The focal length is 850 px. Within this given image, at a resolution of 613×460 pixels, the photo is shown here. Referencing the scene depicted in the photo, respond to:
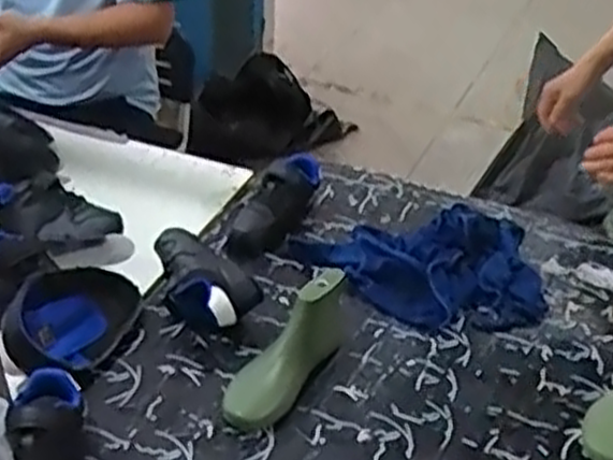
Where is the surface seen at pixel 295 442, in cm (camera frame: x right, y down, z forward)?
(-1.1, 20.7, 83.1)

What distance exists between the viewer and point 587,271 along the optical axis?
3.573 feet

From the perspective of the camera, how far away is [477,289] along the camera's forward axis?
1.017 m

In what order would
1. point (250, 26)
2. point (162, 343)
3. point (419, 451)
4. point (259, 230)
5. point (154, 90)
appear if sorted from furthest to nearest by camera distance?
point (250, 26) > point (154, 90) > point (259, 230) > point (162, 343) > point (419, 451)

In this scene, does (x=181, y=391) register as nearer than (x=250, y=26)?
Yes

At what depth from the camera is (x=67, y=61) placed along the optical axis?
152.8cm

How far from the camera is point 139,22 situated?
1.574 meters

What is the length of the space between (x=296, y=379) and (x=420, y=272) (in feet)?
0.759

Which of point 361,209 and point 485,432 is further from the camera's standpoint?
point 361,209

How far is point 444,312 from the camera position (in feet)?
3.265

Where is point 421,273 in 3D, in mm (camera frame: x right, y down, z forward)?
(137, 52, 1016)

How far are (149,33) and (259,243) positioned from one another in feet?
2.446

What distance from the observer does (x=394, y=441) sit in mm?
842

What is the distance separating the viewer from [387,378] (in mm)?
913

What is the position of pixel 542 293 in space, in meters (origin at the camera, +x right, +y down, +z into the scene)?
(0.284, 0.077, 1.032)

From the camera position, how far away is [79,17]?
1488 mm

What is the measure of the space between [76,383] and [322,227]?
0.428m

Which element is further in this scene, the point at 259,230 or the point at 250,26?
the point at 250,26

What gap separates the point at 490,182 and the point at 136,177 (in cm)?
140.3

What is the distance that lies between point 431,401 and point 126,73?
1.022m

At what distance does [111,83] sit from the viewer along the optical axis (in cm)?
163.0

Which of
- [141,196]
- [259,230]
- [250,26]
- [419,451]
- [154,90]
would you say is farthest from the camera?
[250,26]

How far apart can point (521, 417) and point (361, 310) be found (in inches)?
8.53
